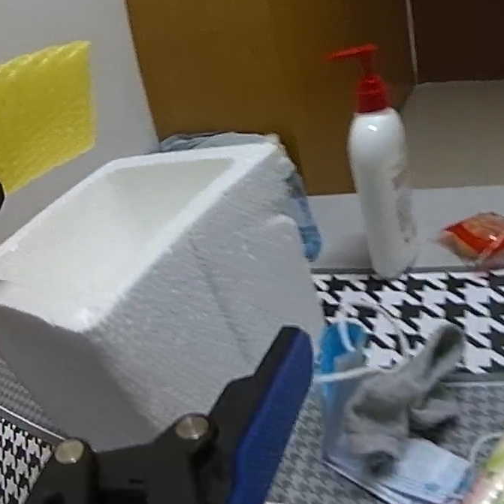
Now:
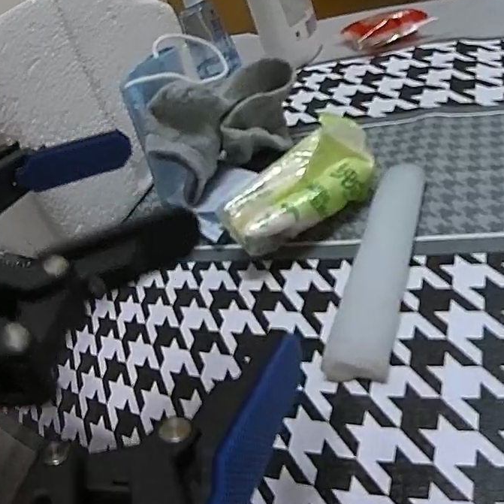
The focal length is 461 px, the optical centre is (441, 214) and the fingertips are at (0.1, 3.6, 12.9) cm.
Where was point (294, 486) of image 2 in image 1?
out of view
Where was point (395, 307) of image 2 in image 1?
out of view
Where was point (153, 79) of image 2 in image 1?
[352, 376]
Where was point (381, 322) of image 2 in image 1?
out of view
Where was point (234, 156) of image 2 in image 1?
[416, 428]
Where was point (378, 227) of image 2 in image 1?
out of view
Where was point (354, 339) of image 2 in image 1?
out of view
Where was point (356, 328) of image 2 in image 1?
out of view
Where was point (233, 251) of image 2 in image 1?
out of view
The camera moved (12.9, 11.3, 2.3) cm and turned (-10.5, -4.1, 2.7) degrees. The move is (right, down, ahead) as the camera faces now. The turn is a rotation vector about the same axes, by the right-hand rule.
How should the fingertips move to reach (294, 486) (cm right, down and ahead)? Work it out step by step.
Match in image 1: out of view, so can't triangulate
Depth by eye: about 12.1 cm
Right of the camera: about -4.6 cm
Down from the camera: about 8.5 cm
Offset = (right, down, depth) - fingertips = (-4.6, 8.5, 12.1) - (0.1, 3.6, 12.9) = (-4.7, 4.9, -0.8) cm
If I closed now, would that point be between the fingertips? no
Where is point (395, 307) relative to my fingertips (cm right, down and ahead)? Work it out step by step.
Match in image 1: out of view, so can't triangulate
Depth by eye: about 16.4 cm
Right of the camera = (x - centre x) * depth / focal length = (395 - 441) * 16.4 / 461 = -1.6 cm
Down from the camera = (y - centre y) * depth / focal length = (307 - 214) * 16.4 / 461 = 3.3 cm
Offset = (right, down, depth) - fingertips = (-1.6, 3.3, 16.4) - (0.1, 3.6, 12.9) = (-1.7, -0.3, 3.5) cm
If I closed now, would that point be between the fingertips? no
